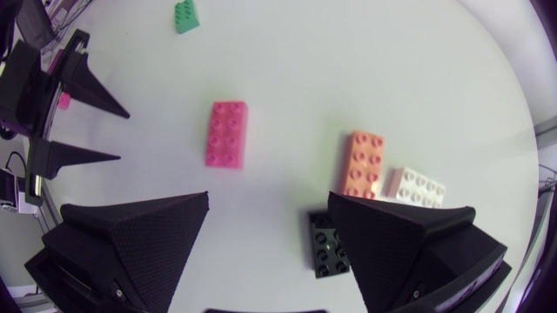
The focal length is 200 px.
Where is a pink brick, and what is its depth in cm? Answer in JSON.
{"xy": [229, 116], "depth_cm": 17.6}
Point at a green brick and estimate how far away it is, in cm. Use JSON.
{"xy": [186, 21], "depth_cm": 21.3}
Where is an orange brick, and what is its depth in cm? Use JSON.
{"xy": [364, 156], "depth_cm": 15.6}
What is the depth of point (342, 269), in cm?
14.0
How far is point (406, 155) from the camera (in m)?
0.17
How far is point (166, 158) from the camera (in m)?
0.20
